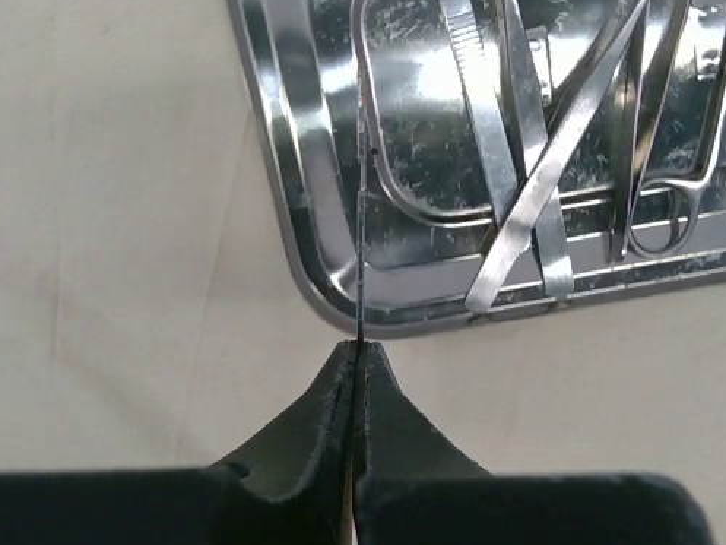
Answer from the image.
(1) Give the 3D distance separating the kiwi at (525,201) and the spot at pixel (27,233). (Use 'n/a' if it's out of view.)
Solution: n/a
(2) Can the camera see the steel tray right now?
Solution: yes
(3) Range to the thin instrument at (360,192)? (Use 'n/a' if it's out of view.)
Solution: about 20cm
